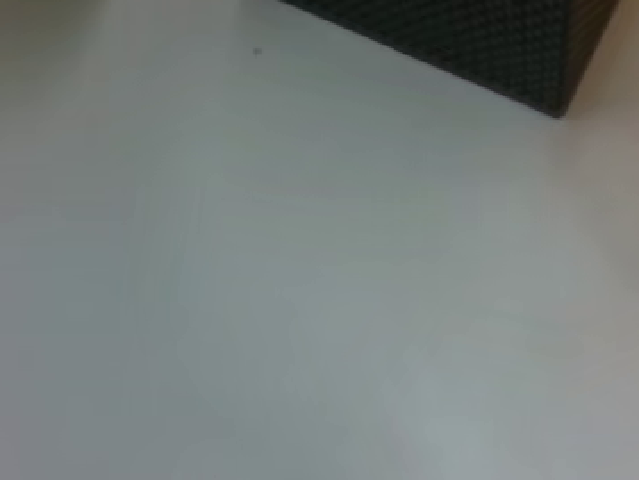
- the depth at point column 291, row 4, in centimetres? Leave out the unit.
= 21.7
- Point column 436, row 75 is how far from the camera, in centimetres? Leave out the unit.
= 21.1
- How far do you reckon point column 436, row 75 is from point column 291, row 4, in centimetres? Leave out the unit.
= 3.2
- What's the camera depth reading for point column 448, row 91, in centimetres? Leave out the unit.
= 21.0
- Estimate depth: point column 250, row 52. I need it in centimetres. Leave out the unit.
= 21.9
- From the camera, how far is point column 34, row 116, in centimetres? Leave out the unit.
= 22.5
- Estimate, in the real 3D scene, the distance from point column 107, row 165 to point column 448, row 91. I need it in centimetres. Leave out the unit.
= 7.0
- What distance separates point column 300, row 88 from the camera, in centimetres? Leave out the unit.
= 21.6
